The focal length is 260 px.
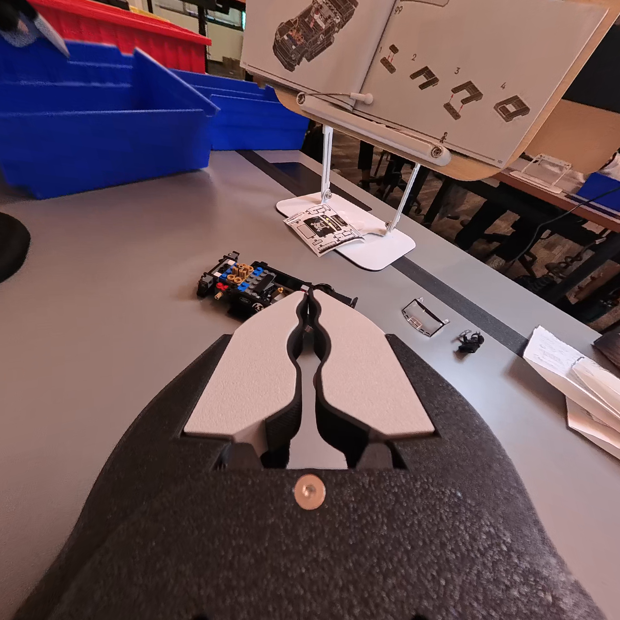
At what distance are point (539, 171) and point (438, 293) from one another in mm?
1453

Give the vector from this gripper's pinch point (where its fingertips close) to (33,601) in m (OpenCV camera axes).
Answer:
(-0.043, 0.054, -0.104)

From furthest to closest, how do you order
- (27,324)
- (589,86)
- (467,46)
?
(589,86)
(467,46)
(27,324)

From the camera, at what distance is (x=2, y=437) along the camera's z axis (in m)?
0.163

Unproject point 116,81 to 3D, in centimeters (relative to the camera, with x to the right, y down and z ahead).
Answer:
(-34.7, -41.0, 46.7)

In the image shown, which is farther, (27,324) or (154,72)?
(154,72)

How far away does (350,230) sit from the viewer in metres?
0.423

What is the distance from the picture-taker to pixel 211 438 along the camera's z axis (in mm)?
63

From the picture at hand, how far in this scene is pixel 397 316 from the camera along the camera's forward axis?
327 millimetres

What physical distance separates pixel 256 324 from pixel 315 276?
25.2 centimetres

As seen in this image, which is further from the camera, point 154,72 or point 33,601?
point 154,72

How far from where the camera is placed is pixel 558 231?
120.4 centimetres

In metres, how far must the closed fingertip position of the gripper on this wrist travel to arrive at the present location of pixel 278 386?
0.075

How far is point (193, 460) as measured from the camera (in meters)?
0.058

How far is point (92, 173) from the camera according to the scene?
13.55 inches

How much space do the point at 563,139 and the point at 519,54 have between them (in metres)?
1.425

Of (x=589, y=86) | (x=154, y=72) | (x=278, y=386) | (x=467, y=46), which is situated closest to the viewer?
(x=278, y=386)

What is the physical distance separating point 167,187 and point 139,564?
0.494m

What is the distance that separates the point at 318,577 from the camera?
0.040m

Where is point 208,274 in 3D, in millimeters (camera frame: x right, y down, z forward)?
(-106, -37, 271)

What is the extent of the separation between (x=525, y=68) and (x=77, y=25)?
809 mm

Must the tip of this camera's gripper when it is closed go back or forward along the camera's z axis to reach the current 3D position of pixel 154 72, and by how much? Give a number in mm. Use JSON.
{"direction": "forward", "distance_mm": 313}

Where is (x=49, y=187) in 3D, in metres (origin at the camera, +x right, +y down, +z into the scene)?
(-0.326, -0.153, 0.325)

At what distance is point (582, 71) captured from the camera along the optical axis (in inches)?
39.57

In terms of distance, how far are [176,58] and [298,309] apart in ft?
2.911

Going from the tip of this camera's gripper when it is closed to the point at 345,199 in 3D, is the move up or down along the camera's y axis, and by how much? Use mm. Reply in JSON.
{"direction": "up", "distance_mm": 229}

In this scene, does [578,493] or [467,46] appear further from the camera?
[467,46]
